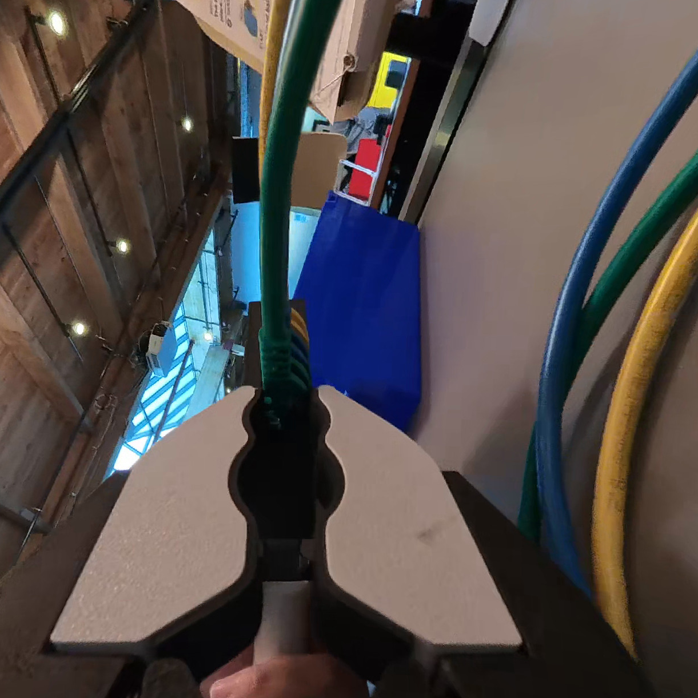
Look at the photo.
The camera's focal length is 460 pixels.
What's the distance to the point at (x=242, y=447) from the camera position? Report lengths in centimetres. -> It's 9.6 centimetres away.
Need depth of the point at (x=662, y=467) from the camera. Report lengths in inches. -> Roughly 4.2 inches.
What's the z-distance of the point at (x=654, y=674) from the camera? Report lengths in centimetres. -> I'd say 9.0 centimetres.
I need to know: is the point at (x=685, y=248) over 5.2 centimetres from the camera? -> Yes
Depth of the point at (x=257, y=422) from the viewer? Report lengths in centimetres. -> Somewhere near 11.6 centimetres.
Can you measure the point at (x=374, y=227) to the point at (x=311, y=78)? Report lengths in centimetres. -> roughly 41.6 centimetres
